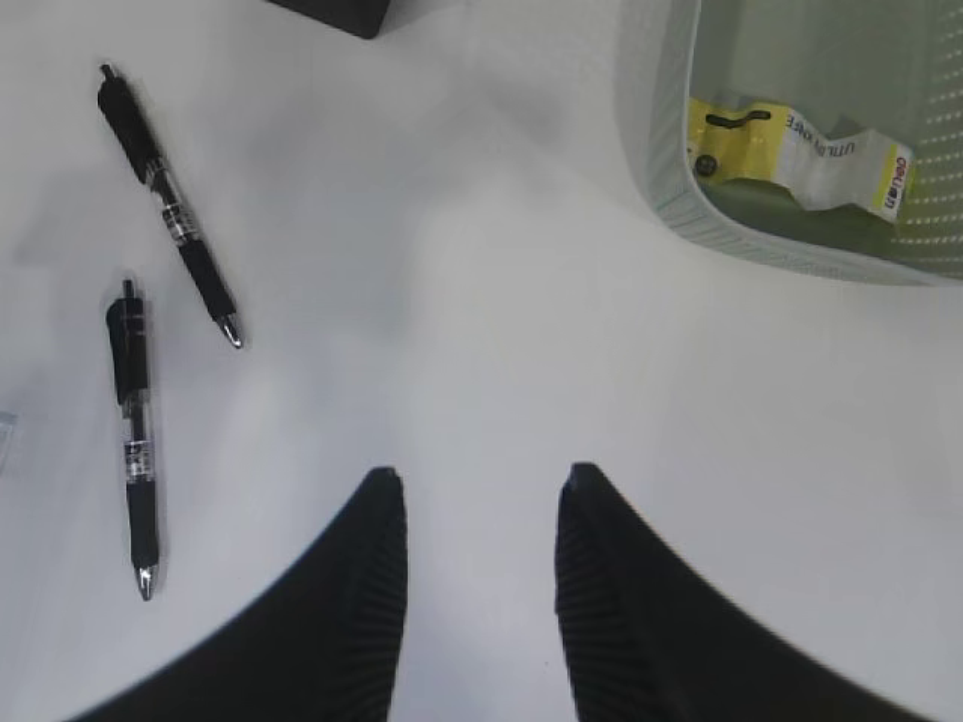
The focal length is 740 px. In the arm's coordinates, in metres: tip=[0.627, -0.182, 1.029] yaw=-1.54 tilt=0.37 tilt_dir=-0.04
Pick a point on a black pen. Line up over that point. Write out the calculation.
Black pen: pixel (125, 315)
Going straight down, the gripper lands at: (453, 358)
Error right in the image ≈ -0.151 m
Error up in the image ≈ 0.023 m
Image right, in the arm's axes = (cos(yaw), sin(yaw)) = (cos(-1.54), sin(-1.54)) = (0.031, -1.000)
Image up, in the arm's axes = (-sin(yaw), cos(yaw)) = (1.000, 0.031)
Move = error right * image right + error up * image up = -0.151 * (0.031, -1.000) + 0.023 * (1.000, 0.031) = (0.018, 0.152) m
Target = tip + move = (0.627, -0.182) + (0.018, 0.152) = (0.645, -0.030) m
Distance to move = sqrt(0.018^2 + 0.152^2) = 0.153 m
Already lined up (within 0.02 m)? 0.153 >= 0.02, so no
